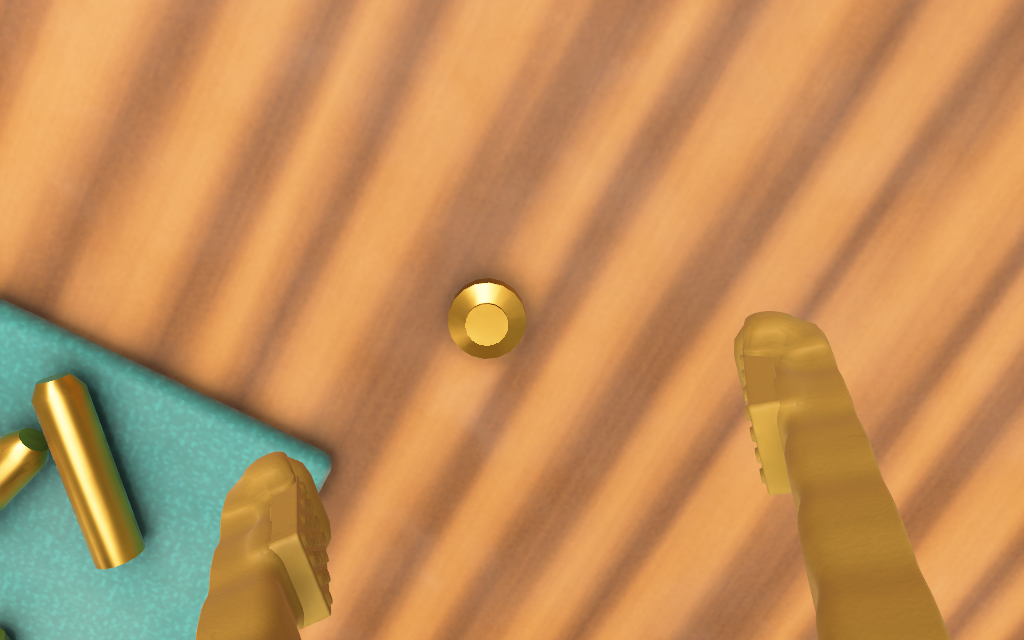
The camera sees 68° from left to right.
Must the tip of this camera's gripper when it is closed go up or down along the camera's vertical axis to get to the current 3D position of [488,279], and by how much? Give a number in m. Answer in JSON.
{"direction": "up", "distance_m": 0.039}

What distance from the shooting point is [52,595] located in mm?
268

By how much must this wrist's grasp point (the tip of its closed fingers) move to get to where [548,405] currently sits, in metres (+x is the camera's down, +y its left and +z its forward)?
(0.005, -0.010, 0.094)

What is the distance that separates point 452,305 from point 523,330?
2.5 centimetres

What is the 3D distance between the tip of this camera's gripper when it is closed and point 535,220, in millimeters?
97

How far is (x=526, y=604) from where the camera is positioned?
0.933 ft

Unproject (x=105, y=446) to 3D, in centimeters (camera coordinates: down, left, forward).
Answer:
(4.2, 13.4, 24.7)

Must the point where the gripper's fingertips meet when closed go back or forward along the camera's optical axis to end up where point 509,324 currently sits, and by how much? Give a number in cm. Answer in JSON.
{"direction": "forward", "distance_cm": 7.5}

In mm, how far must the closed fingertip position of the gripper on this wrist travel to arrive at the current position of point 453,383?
94

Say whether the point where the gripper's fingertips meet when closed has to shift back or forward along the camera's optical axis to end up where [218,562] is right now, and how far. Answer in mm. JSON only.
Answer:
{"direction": "back", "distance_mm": 37}

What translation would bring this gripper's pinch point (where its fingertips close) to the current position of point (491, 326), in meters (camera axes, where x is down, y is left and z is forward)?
(-0.023, 0.010, 0.073)

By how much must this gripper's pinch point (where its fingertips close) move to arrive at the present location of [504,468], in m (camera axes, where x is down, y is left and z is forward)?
(0.028, 0.006, 0.099)

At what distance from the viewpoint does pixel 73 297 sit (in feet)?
0.828

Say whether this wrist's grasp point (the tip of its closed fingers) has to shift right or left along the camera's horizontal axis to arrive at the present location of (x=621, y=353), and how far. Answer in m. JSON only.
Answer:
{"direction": "right", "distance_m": 0.035}

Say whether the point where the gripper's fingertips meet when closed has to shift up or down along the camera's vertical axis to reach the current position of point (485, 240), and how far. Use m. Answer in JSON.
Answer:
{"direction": "up", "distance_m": 0.052}

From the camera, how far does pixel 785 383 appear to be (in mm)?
134

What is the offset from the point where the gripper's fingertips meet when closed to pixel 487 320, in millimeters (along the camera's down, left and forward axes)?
(-25, 11, 72)

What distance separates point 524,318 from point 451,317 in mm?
24

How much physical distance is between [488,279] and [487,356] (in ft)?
0.084

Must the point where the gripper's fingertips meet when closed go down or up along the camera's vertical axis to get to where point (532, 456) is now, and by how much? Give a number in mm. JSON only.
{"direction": "down", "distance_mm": 23}
